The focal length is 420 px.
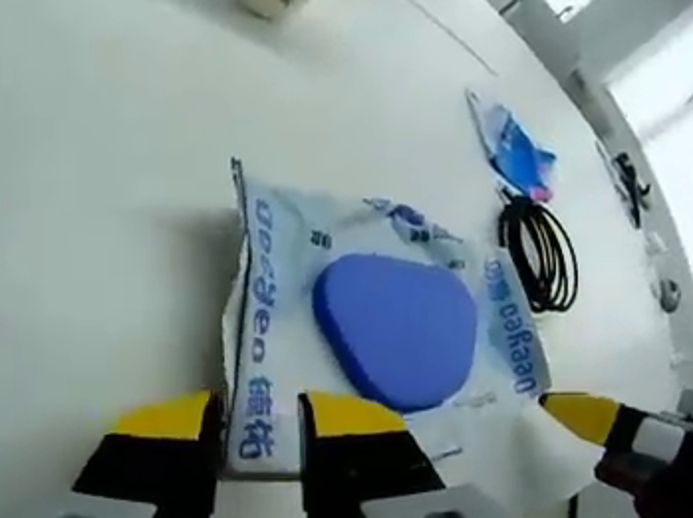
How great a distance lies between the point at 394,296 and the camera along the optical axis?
191mm

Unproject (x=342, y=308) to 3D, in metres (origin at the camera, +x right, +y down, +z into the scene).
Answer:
(-0.001, 0.020, 0.170)

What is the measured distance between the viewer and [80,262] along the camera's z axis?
4.62 inches

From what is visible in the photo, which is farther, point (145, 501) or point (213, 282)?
point (213, 282)

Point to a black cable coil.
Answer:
[539, 253]

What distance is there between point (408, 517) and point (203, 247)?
121 millimetres

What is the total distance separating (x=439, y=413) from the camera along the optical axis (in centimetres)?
19.9

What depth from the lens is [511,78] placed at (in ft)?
2.188

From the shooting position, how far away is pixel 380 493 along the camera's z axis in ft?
0.236

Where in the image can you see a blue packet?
[507, 145]

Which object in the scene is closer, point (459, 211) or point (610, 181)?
point (459, 211)

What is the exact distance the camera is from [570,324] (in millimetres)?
393

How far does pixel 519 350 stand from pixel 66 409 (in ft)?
0.789

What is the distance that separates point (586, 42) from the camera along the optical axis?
8.581ft

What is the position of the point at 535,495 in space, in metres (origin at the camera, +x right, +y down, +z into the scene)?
(0.147, 0.174, 0.251)

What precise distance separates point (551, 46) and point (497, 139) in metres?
1.756

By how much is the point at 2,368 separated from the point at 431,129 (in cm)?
32.2

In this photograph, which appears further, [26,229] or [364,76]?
[364,76]

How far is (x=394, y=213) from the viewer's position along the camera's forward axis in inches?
8.72
